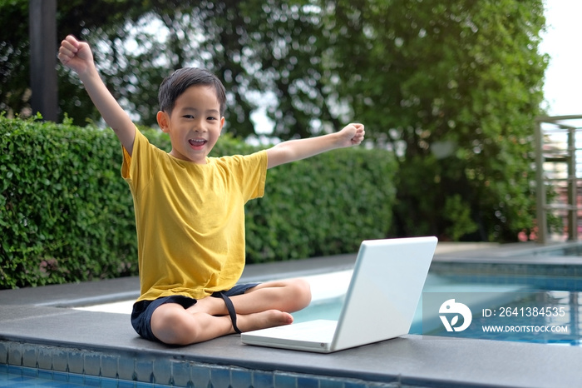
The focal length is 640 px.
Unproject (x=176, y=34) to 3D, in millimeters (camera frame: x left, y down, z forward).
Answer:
(2038, -2839, 11406)

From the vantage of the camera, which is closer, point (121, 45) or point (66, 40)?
point (66, 40)

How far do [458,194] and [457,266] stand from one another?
450cm

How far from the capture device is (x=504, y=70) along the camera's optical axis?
10.3 metres

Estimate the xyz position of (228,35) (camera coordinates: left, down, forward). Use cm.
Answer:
(118, -298, 1203)

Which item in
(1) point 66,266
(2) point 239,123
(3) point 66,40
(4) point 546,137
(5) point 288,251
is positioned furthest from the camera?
(2) point 239,123

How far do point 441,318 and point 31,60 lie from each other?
13.6 ft

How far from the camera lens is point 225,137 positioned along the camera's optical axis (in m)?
6.99

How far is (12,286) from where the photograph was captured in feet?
16.1

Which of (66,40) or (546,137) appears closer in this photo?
(66,40)

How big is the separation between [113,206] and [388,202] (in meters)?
5.21

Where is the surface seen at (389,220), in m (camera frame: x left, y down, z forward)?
(-1.54, 0.41, 10.00)

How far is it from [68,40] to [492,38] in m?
9.29

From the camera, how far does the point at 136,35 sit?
10.8 metres

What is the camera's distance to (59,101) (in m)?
9.54

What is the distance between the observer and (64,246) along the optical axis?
5.31 meters

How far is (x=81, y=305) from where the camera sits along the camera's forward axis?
4.36 meters

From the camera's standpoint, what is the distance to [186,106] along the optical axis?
2803 mm

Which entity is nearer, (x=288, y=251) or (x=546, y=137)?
(x=288, y=251)

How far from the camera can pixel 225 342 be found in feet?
8.85

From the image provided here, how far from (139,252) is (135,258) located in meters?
3.28

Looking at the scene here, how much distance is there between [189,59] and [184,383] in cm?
981

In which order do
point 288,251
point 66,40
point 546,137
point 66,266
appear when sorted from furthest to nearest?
point 546,137 > point 288,251 > point 66,266 > point 66,40
